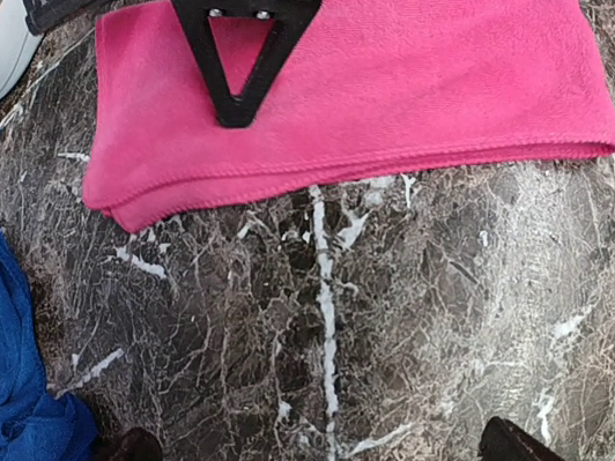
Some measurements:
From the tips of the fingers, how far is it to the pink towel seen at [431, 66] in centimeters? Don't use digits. nineteen centimetres
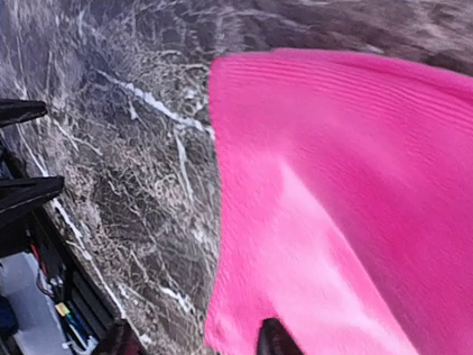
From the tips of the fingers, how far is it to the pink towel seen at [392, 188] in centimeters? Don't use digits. seven centimetres
